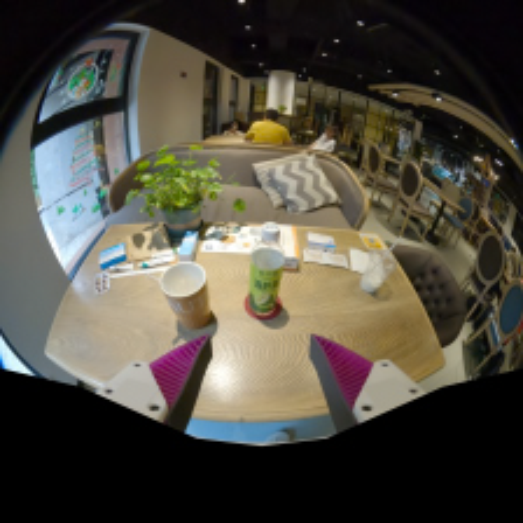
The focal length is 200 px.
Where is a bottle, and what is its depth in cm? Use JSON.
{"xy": [267, 257], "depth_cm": 34.6}
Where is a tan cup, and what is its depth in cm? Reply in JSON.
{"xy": [183, 286], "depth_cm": 39.9}
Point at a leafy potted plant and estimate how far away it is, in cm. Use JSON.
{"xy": [178, 190], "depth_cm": 52.8}
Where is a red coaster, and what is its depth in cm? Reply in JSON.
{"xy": [274, 314], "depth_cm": 46.2}
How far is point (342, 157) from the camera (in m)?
5.06
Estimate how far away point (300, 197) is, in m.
1.28
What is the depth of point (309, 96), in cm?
438.3
